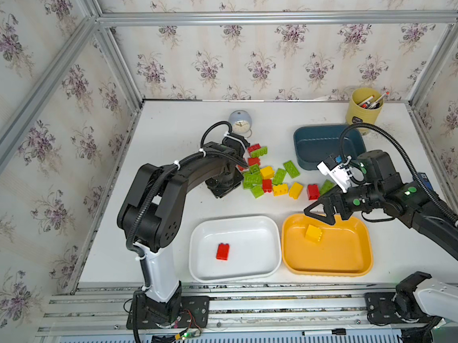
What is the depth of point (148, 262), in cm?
54.7
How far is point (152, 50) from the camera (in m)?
1.128
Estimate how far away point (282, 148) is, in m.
1.074
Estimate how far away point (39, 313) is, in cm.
72.3
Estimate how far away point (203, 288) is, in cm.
80.4
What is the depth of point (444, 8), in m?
1.003
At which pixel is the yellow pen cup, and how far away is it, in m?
(365, 104), 1.098 m
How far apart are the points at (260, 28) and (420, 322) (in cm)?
100.6
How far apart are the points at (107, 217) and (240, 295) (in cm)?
48.6
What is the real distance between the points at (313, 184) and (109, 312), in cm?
66.1
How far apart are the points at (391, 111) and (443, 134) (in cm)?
21.2
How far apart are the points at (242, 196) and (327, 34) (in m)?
0.662
